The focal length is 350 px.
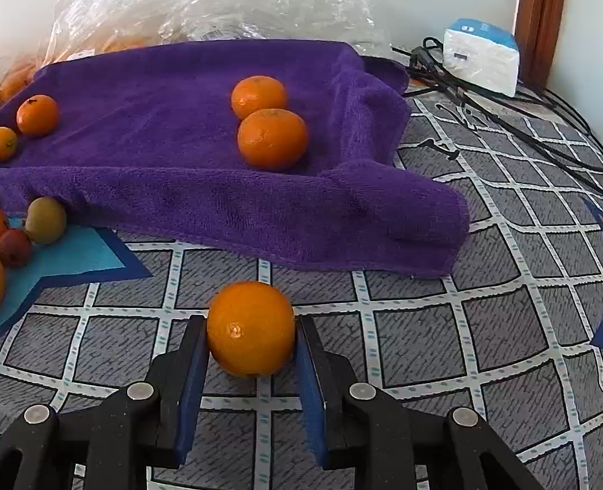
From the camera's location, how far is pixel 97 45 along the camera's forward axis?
307 millimetres

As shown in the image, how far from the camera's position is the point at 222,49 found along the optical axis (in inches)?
10.98

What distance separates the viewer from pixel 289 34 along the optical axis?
31.4cm

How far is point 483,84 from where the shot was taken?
0.313 meters

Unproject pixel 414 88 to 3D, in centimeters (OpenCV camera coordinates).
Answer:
(11.2, -14.6, 29.3)

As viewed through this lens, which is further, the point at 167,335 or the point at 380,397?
the point at 167,335

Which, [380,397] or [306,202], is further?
[306,202]

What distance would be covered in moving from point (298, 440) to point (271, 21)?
0.373 meters

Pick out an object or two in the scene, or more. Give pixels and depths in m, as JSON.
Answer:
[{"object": "white box", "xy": [483, 53], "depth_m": 0.290}, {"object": "orange", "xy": [250, 328], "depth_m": 0.102}, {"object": "purple towel", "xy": [177, 171], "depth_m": 0.146}]

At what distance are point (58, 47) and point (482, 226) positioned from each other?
0.493 meters

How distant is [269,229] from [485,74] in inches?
12.62

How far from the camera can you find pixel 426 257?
14.8cm

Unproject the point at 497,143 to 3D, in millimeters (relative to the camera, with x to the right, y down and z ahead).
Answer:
(163, -80, 240)

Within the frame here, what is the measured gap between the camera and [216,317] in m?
0.106

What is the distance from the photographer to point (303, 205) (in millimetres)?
144

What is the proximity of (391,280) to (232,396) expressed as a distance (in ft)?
0.280

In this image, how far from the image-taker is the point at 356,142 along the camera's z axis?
0.551ft

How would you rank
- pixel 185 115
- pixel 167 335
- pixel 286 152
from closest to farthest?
pixel 167 335, pixel 286 152, pixel 185 115
